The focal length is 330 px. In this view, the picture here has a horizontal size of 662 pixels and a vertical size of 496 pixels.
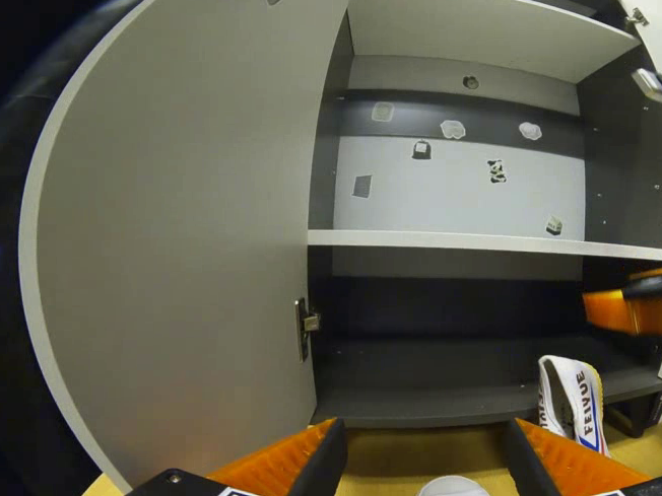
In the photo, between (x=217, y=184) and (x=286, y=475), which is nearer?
(x=286, y=475)

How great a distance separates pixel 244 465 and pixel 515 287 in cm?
53.9

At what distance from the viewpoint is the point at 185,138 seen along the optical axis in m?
0.114

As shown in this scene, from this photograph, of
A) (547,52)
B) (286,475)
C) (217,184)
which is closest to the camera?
(286,475)

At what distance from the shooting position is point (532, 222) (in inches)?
20.05

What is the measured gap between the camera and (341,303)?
549 millimetres

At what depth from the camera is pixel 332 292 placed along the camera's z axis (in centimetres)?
54.4

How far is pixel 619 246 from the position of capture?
0.237 metres

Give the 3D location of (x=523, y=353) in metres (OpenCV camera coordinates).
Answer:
(0.274, 0.175, 0.387)

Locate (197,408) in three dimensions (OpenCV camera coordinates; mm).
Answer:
(-65, 74, 119)

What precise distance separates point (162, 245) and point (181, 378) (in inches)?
2.30

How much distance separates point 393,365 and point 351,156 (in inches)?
15.65

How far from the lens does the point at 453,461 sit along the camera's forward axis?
11.93 inches

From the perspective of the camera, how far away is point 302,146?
0.875ft

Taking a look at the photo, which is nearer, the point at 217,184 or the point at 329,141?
the point at 217,184

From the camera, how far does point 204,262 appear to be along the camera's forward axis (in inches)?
5.55

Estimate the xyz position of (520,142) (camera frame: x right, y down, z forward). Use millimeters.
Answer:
(333, -239, 503)

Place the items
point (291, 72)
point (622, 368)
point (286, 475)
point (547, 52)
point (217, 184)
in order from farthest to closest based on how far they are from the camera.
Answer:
point (547, 52) → point (622, 368) → point (291, 72) → point (217, 184) → point (286, 475)

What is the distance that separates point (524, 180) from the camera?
506 millimetres

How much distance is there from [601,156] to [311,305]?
0.573 metres

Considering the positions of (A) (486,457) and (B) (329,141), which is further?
(B) (329,141)

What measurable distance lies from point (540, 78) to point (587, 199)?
31.4 centimetres

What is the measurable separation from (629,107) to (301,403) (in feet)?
2.179
